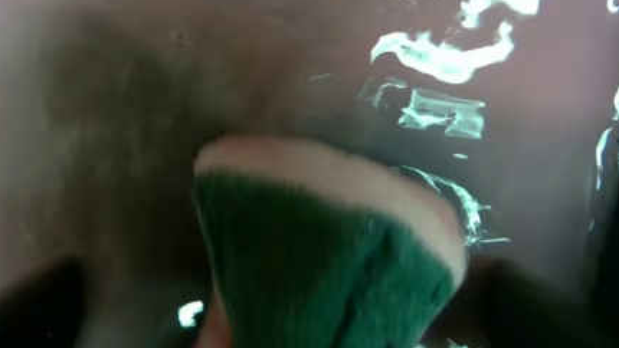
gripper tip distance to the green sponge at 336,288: 2.3 centimetres.
